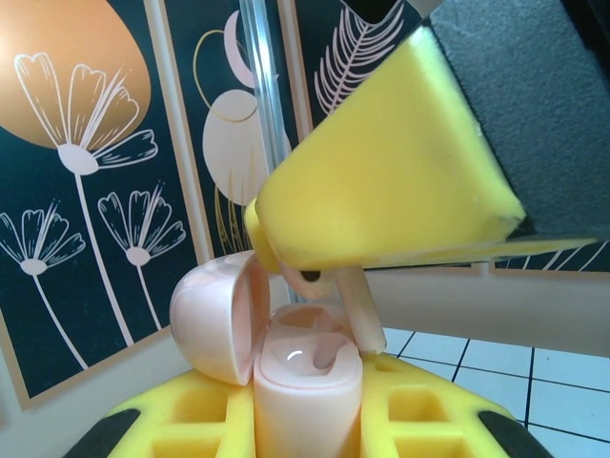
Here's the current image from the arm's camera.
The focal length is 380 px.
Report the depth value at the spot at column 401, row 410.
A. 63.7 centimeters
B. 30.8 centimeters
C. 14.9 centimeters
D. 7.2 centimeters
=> D. 7.2 centimeters
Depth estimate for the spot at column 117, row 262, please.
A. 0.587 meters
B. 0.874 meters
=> A. 0.587 meters
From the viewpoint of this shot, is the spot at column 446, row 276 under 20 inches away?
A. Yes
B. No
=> B. No
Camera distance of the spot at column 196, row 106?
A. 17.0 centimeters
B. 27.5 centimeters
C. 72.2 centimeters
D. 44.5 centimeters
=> C. 72.2 centimeters
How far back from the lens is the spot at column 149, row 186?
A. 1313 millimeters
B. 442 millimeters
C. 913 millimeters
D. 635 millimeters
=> D. 635 millimeters
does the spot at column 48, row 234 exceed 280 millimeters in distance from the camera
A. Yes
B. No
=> A. Yes
